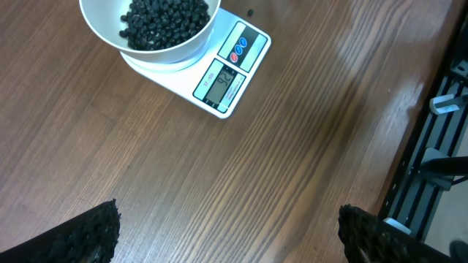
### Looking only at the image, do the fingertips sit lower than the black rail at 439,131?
yes

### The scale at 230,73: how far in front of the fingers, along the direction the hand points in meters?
about 0.282 m

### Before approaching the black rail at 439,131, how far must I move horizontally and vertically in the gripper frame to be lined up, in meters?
0.303 m right, then 0.080 m down

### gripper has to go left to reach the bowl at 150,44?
yes

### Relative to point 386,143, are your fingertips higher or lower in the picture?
lower

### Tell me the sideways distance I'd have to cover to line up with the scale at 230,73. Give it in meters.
0.006 m left

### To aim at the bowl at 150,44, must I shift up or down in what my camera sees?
up

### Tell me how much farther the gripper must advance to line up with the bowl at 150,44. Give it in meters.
about 0.276 m

